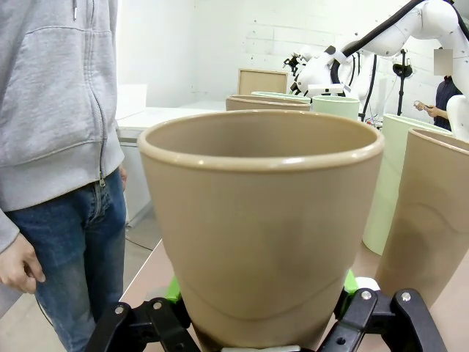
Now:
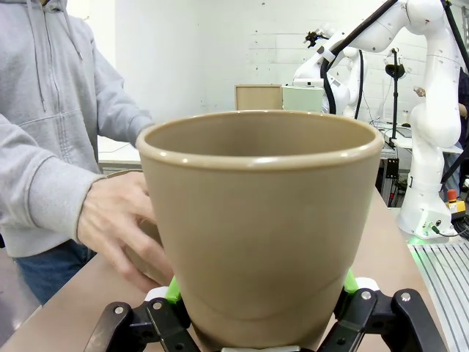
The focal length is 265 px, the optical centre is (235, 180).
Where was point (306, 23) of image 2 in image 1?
[306, 19]
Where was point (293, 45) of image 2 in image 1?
[292, 38]
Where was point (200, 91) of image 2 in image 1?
[192, 76]
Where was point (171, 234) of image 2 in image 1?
on the gripper
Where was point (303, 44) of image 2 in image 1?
[302, 38]
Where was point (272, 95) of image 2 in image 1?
[277, 83]
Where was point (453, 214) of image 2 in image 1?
out of view
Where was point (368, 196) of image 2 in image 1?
on the gripper
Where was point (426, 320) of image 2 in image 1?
on the gripper
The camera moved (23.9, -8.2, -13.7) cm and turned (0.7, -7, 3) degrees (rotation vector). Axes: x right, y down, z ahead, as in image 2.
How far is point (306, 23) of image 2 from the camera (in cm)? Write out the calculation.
In image 1: (306, 19)
Lens distortion: too large to triangulate
Depth by eye ~ 296.6 cm
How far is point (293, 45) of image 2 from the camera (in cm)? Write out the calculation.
In image 1: (292, 38)
Lens distortion: too large to triangulate
Depth by eye ~ 311.7 cm
